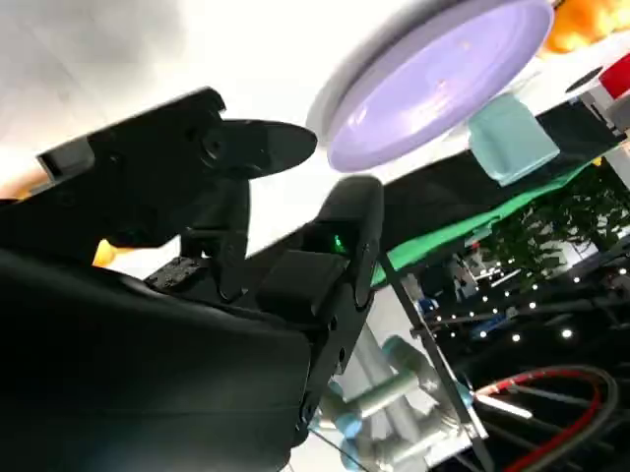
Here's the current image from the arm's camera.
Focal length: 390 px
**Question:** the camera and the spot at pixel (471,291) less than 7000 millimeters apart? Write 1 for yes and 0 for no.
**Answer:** 1

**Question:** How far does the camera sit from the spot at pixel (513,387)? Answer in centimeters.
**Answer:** Depth: 438.4 centimeters.

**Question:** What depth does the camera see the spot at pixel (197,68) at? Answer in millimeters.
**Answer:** The camera is 188 millimeters from the spot at pixel (197,68).

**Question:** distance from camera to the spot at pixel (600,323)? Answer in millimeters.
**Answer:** It's 4117 millimeters away.

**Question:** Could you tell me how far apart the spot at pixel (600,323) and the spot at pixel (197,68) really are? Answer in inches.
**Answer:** Around 201.7 inches.

